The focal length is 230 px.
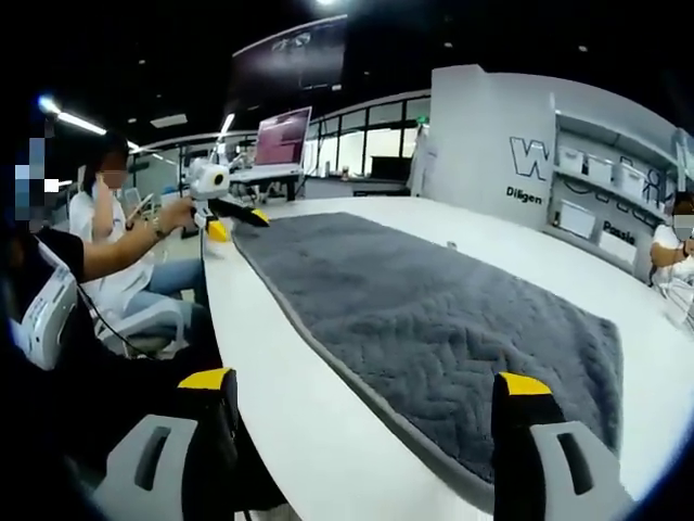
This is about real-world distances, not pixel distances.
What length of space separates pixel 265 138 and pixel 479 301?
98.7 centimetres

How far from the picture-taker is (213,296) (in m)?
0.232

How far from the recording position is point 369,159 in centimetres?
440.5

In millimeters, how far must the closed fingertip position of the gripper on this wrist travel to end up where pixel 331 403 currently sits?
44

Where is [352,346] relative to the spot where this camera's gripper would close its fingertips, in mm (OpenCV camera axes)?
(-17, 4, 48)

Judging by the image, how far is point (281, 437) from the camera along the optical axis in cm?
10.4

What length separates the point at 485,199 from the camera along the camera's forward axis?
95.02 inches

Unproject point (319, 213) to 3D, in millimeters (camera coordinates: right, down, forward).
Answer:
(-123, -174, 670)

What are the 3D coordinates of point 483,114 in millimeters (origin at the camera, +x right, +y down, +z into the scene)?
(1505, -1921, 2030)

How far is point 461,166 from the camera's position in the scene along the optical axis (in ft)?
8.106

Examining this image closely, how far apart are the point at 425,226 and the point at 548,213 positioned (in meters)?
2.294

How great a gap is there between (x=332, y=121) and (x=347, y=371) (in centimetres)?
625.5

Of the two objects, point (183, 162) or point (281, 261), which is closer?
point (281, 261)

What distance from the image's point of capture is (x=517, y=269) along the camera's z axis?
0.366 meters

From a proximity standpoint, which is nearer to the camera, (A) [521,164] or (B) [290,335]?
(B) [290,335]

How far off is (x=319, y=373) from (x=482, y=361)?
12.9cm

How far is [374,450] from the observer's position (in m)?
0.102

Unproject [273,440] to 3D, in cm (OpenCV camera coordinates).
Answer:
(-5.1, 9.9, 10.1)

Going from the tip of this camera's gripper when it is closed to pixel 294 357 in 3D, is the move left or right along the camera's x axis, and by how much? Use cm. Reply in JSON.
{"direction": "left", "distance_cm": 6.3}

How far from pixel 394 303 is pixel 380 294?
0.022 meters

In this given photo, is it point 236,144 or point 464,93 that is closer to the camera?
point 464,93

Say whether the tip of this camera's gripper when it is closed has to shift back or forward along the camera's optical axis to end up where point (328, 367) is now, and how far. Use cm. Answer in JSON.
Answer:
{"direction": "forward", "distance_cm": 3.4}

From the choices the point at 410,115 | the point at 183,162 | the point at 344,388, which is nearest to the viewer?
the point at 344,388

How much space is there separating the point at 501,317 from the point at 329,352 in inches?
7.22

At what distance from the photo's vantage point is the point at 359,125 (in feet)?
14.355

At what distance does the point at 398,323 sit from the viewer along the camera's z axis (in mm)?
202

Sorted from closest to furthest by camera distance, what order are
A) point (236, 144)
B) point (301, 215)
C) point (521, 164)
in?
point (301, 215)
point (521, 164)
point (236, 144)
